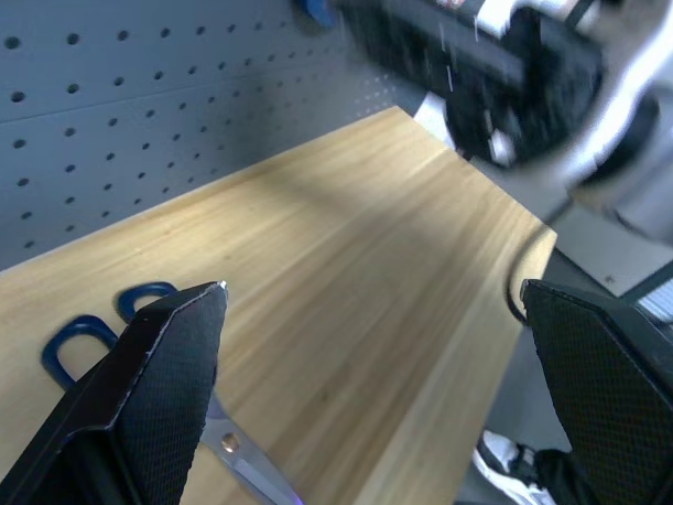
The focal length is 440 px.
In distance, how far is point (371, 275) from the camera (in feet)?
1.230

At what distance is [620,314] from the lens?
0.074 m

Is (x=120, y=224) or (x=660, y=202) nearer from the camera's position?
(x=660, y=202)

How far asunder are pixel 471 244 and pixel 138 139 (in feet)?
1.136

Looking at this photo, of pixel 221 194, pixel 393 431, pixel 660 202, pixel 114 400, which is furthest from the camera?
pixel 221 194

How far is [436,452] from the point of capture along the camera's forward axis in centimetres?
28.9

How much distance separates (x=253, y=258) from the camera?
33.4cm

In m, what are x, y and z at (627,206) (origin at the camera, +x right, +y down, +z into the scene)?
(0.133, -0.021, 0.195)

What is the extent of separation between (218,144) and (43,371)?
21.4cm

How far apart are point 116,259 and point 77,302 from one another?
0.128ft

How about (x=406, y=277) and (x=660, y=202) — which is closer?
(x=660, y=202)

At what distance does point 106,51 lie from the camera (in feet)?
0.728

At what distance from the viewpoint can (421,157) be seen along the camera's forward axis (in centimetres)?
56.4

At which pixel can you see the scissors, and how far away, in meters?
(94,322), 0.251 meters

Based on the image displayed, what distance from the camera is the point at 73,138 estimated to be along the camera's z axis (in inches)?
9.40

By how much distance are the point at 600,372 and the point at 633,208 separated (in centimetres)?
15.7

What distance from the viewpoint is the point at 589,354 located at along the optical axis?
77 millimetres

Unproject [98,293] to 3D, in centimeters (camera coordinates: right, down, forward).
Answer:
(-14.8, 2.6, 26.6)
